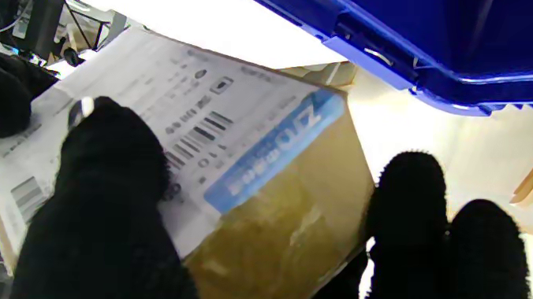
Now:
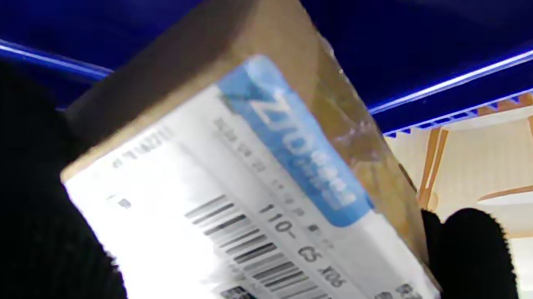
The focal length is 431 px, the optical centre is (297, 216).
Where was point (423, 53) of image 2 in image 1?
out of view
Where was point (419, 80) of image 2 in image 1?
out of view
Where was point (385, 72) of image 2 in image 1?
out of view
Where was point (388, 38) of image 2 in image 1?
out of view
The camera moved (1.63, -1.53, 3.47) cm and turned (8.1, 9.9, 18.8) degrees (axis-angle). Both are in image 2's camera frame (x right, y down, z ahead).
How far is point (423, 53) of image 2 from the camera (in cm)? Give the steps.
In image 1: out of view, so can't triangulate
Estimated depth ≈ 20.6 cm
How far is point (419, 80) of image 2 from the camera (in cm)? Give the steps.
In image 1: out of view, so can't triangulate
Estimated depth ≈ 20.8 cm
